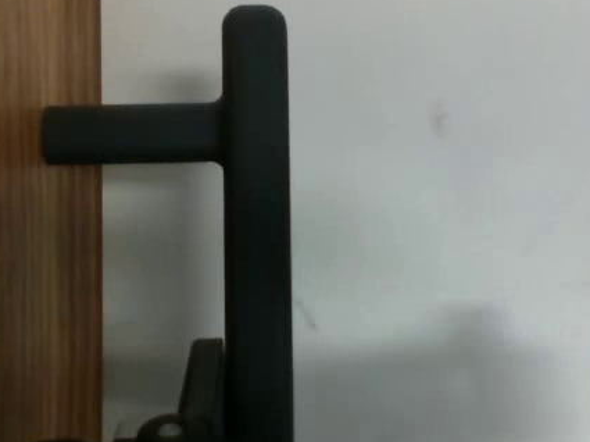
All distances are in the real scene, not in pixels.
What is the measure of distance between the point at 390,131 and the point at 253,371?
4.00 inches

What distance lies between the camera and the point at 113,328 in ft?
0.822

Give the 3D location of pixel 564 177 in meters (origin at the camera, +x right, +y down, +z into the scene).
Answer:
(0.078, -0.013, 0.247)

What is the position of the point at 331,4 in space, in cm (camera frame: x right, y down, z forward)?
(1.1, -6.5, 25.8)

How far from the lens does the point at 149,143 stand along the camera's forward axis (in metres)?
0.197

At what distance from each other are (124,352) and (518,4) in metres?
0.156

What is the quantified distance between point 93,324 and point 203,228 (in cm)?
4.3

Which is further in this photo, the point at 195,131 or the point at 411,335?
the point at 411,335

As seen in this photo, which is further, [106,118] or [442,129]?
[442,129]

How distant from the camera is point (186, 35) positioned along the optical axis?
0.852 ft

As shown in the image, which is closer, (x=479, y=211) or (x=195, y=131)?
(x=195, y=131)

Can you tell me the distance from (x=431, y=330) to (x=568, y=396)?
42mm

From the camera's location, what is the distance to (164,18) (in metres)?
0.261

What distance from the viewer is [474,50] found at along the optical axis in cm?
25.4

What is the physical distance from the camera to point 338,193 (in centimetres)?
25.1

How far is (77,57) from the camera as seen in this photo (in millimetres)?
234

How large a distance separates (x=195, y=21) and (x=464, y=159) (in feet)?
0.301

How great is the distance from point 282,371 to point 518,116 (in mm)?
116

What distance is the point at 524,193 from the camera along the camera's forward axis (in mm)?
248

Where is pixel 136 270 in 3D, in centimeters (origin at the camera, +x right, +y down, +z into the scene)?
(-4.8, 1.5, 25.2)

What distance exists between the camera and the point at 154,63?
0.850 ft
